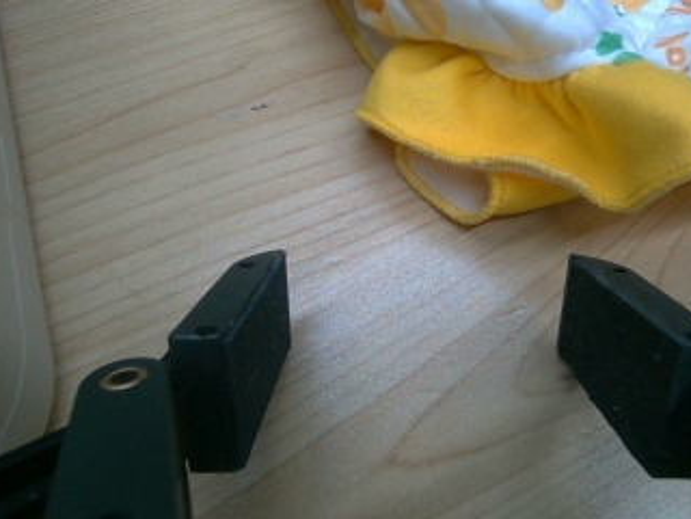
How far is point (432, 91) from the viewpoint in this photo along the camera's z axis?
0.12 metres

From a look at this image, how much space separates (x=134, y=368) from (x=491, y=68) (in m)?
0.10

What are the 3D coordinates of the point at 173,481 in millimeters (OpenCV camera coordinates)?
(-17, 22, 49)

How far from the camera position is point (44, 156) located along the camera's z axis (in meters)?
0.14

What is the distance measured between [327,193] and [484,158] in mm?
44

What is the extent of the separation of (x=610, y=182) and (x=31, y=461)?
0.11 metres

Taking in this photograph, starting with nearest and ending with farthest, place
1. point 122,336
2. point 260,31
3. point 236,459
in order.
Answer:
point 236,459
point 122,336
point 260,31

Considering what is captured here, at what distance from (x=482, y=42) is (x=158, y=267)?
96mm

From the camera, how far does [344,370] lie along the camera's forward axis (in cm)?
10.5

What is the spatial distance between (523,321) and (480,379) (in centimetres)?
1.8

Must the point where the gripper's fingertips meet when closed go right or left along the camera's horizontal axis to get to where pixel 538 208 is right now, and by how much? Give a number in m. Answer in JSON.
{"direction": "right", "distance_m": 0.034}

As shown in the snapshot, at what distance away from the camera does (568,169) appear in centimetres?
10.2

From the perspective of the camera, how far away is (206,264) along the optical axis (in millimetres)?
120

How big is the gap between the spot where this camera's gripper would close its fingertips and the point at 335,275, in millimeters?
21

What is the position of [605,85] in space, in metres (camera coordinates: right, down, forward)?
(0.056, -0.037, 0.096)

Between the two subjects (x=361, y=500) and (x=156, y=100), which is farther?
(x=156, y=100)

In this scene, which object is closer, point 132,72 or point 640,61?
point 640,61

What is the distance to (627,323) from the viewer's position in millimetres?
70

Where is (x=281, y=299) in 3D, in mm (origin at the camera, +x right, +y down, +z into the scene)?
(-12, 8, 90)

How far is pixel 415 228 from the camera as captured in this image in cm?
12.2

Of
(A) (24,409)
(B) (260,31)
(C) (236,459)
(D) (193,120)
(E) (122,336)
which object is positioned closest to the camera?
(C) (236,459)

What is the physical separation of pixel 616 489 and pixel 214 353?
0.08 m

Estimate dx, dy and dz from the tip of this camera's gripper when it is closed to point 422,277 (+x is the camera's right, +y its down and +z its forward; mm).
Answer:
(1, -3, 2)

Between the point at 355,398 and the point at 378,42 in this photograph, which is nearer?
the point at 355,398

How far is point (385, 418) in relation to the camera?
0.326 ft

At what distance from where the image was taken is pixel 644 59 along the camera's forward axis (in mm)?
99

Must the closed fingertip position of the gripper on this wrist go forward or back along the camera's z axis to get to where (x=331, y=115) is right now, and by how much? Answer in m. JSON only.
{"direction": "forward", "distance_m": 0.031}
